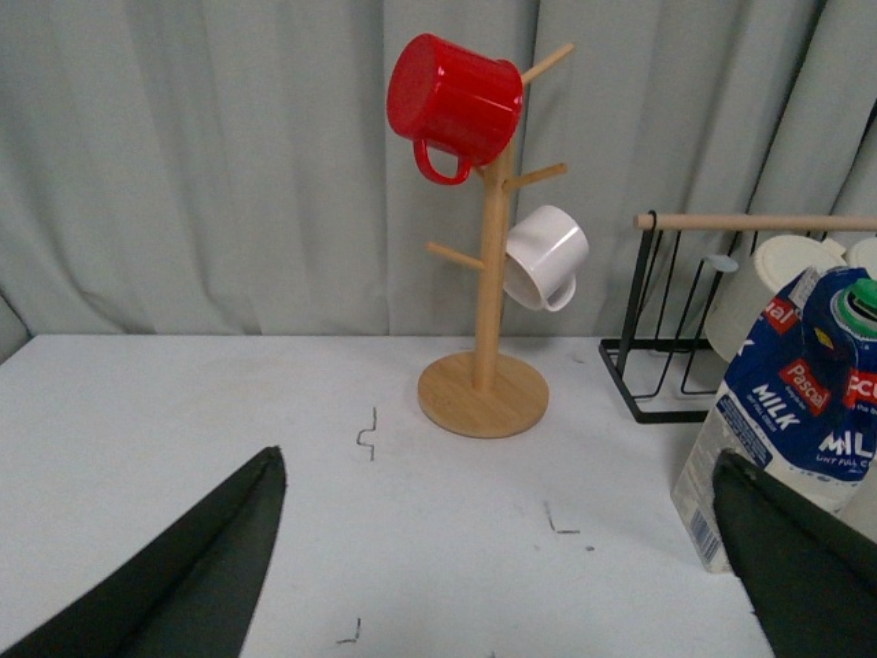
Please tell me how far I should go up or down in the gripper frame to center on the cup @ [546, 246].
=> Down by 9.4 cm.
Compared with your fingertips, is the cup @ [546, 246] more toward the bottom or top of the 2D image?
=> Top.
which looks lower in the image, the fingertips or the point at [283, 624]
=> The point at [283, 624].
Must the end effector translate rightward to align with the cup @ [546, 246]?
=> Yes.
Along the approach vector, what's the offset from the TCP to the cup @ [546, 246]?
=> 35.9 cm.
